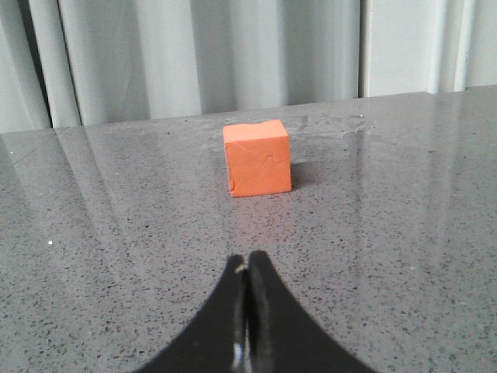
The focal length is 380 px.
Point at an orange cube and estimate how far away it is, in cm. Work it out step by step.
Pixel: (256, 148)
Opposite edges: (254, 124), (262, 194)
Size in pixels = √((262 - 254)² + (194 - 124)²) = 70 px
Physical size ≈ 7.1 cm
Distance = focal length · physical size / size in pixels = 380 · 7.1 / 70 = 38.5 cm
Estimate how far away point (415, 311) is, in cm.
21.3
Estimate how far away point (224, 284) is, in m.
0.093
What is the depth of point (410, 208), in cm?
31.7
